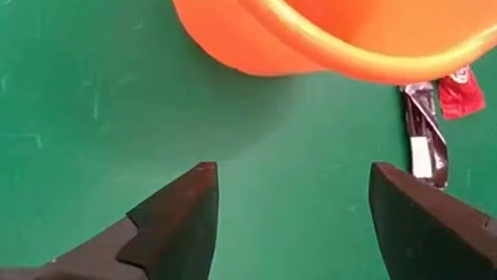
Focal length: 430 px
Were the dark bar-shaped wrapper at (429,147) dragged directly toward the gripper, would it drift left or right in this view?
left
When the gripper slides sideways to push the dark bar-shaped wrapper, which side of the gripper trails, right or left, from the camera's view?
left
